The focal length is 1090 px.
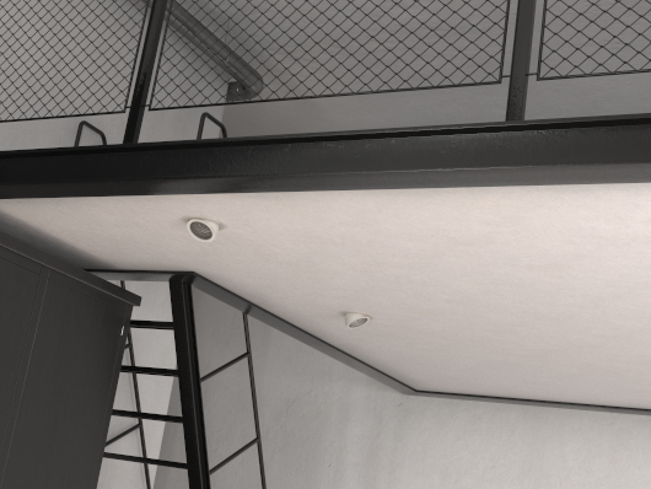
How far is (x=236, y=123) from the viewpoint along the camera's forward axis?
8.66m

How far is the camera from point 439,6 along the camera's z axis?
6.42 metres

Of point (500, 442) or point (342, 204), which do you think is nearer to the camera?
point (342, 204)

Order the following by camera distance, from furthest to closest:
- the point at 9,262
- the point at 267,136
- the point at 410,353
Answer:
the point at 410,353 → the point at 9,262 → the point at 267,136

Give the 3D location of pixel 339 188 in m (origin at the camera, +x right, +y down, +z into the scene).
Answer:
(0.05, -0.19, 3.62)

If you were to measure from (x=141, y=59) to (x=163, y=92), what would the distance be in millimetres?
2609

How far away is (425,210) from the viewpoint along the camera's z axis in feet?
12.3

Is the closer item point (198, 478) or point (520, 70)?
point (520, 70)

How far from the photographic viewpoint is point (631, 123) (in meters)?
3.14

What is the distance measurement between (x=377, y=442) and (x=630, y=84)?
2.92m

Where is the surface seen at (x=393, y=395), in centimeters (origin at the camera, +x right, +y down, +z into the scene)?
(47, 105, 773)

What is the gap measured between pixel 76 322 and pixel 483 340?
206 cm

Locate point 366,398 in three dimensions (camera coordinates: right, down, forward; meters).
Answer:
(0.29, 1.09, 7.81)

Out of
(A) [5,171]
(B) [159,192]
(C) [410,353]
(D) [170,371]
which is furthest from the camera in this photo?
(C) [410,353]

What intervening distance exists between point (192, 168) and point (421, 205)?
0.81 m

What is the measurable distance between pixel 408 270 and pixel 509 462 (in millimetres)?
3090

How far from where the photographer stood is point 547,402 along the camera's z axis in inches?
279

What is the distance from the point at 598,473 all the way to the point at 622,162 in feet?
14.1

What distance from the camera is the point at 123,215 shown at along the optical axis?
4.39 metres

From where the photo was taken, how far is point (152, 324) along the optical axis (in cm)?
544

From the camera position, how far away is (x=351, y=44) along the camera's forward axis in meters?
7.04

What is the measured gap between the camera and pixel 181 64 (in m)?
6.81

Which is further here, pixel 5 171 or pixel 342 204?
pixel 5 171
